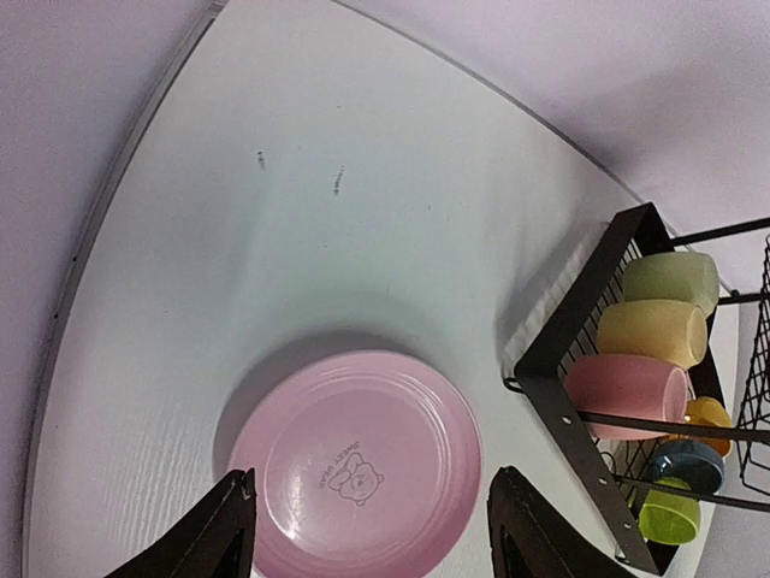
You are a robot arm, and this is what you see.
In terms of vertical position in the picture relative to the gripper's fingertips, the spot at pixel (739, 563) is further down.
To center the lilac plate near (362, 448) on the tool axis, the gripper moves 0.009 m to the left and 0.150 m down.
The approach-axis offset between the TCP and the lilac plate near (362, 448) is 0.149 m.
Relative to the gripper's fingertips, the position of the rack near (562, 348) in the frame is higher.
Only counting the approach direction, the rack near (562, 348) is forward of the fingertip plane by 0.195 m.
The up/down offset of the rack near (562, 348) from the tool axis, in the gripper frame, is 0.093 m down.
